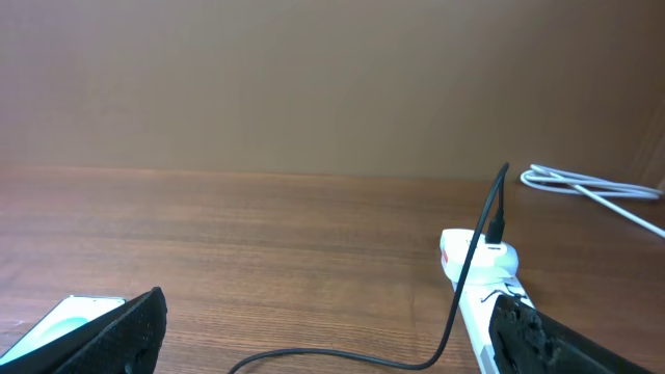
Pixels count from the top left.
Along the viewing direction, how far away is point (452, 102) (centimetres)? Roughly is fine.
57 centimetres
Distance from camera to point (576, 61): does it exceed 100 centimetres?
no
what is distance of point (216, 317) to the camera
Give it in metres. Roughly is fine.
0.33 metres
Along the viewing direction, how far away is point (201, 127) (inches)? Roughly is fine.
24 inches
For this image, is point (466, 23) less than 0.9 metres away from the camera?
yes
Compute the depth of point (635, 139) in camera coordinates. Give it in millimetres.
577 millimetres
